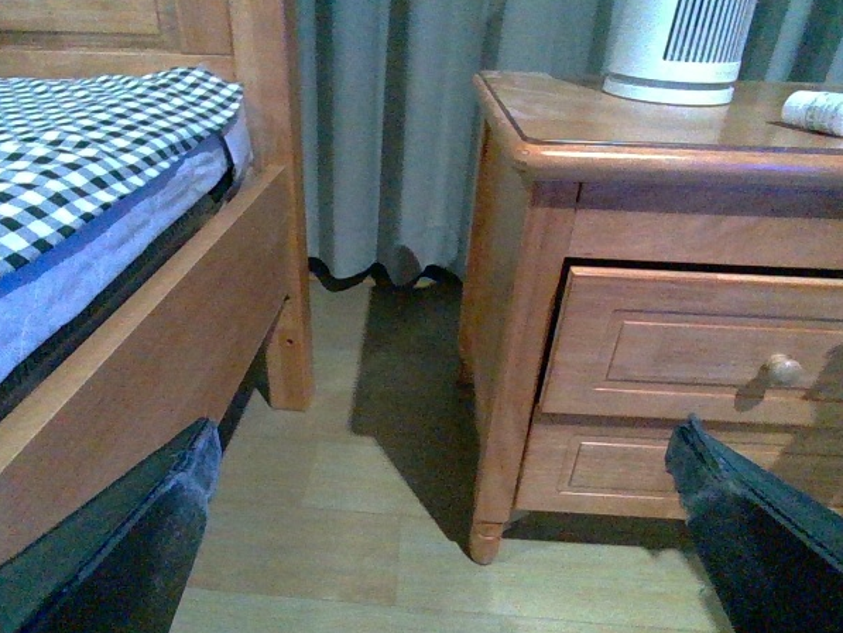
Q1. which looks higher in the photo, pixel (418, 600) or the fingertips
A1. the fingertips

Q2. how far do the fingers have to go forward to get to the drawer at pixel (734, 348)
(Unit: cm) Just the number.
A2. 30.8

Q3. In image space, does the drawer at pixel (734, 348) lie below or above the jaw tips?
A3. above

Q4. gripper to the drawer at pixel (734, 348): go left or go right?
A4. right

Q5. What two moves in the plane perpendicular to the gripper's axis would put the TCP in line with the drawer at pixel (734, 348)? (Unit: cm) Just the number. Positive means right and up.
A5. (27.3, -17.6)

